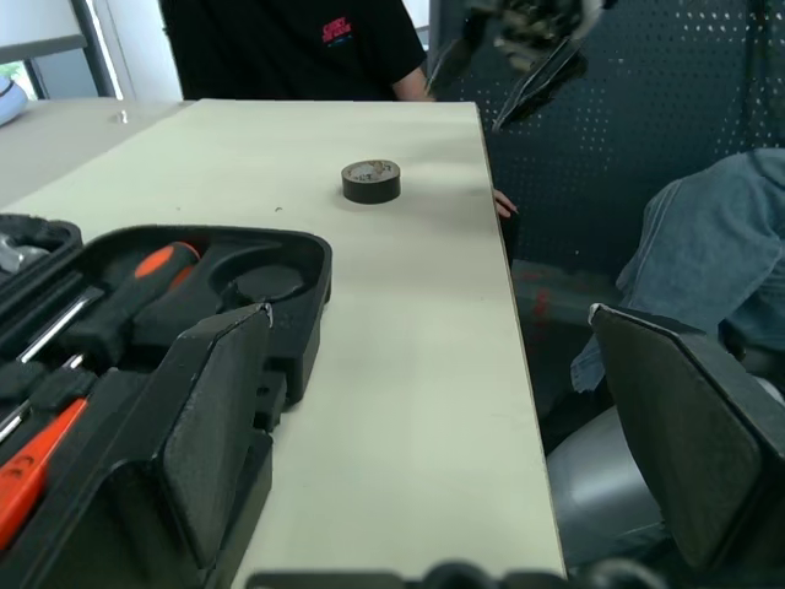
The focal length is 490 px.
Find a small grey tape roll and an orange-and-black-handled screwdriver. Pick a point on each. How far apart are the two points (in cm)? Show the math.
Small grey tape roll: pixel (372, 183), depth: about 34.9 cm
Orange-and-black-handled screwdriver: pixel (99, 336), depth: about 18.9 cm
Offset in the image plane: about 14.0 cm
Depth offset = 34.9 - 18.9 = 16.0 cm
Distance = sqrt(offset in the image plane^2 + depth offset^2) = sqrt(14.0^2 + 16.0^2) = 21.3 cm
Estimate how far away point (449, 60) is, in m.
0.346
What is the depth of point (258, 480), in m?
0.139
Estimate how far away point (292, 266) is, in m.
0.246
